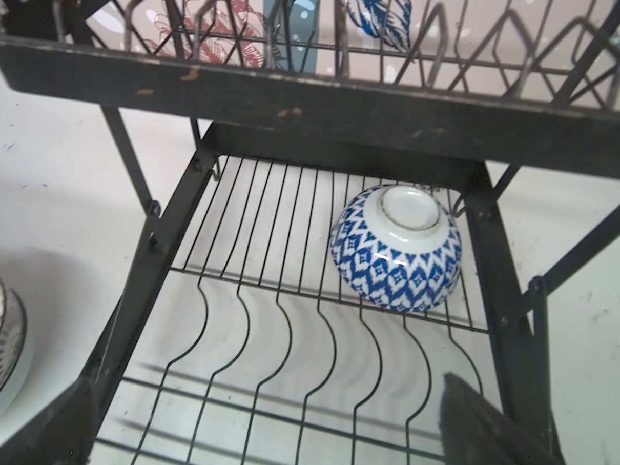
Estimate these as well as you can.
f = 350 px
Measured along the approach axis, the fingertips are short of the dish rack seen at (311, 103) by 3.7 centimetres.
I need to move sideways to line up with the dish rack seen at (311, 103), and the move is 1.1 centimetres to the right.
